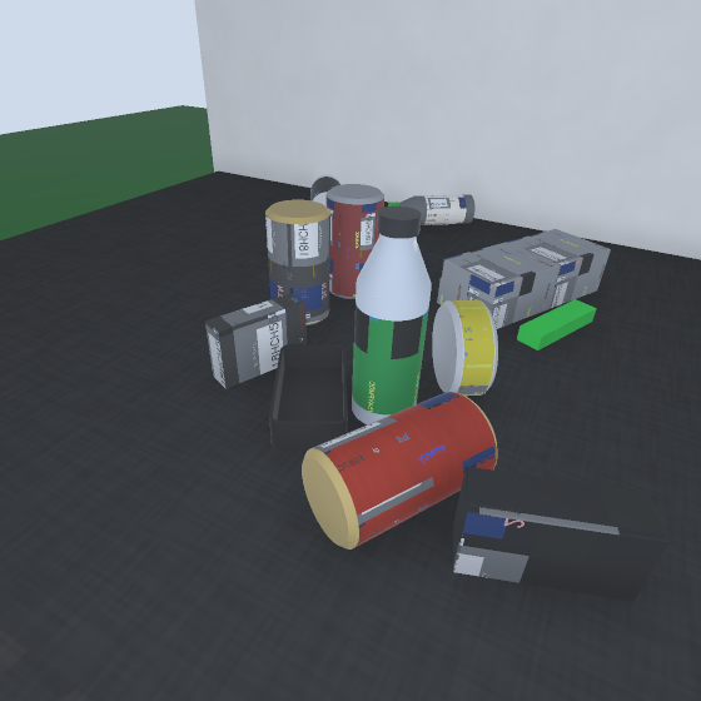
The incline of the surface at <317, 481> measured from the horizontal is 90 deg.
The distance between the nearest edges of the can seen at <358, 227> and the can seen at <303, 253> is 23 mm.
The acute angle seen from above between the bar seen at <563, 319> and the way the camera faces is 51 deg.
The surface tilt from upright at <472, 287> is 0 deg.
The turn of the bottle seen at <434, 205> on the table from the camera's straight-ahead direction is 79 deg.
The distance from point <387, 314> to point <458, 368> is 89 mm.
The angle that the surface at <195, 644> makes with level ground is 0 deg.
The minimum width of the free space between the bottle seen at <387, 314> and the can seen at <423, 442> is 25 mm.
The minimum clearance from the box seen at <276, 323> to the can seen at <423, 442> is 147 mm.
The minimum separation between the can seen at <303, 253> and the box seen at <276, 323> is 35 mm.
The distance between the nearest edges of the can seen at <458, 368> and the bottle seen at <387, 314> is 27 mm.
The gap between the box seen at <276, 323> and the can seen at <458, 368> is 122 mm.
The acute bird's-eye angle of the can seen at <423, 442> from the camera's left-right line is 33 deg.
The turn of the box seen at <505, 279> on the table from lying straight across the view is 34 deg.
